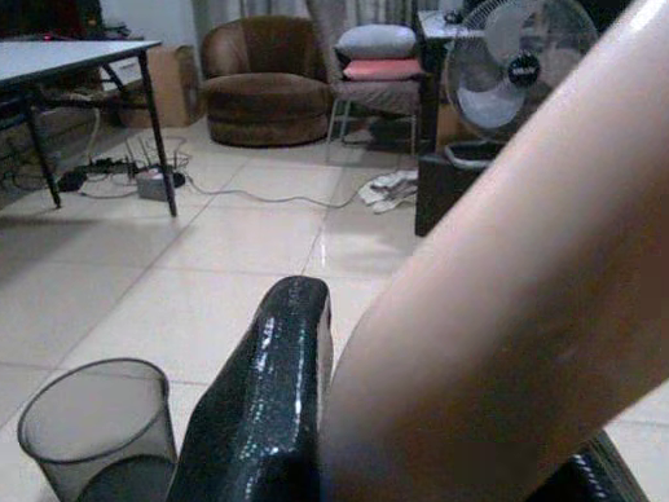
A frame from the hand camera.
Which one is less deep in the scene, the spot at (57, 412) or the spot at (620, 238)?
1. the spot at (57, 412) 2. the spot at (620, 238)
2

i need the depth for the spot at (626, 166)
1. 63mm 2. 188mm 3. 109mm
1

Report the depth value at the spot at (536, 322).
1. 69mm 2. 33mm
1

So is the spot at (471, 343) further from the camera than 100mm, would you say?
1. No 2. Yes
1

What distance separates the spot at (524, 232) from the camera?
1. 71mm 2. 146mm
1

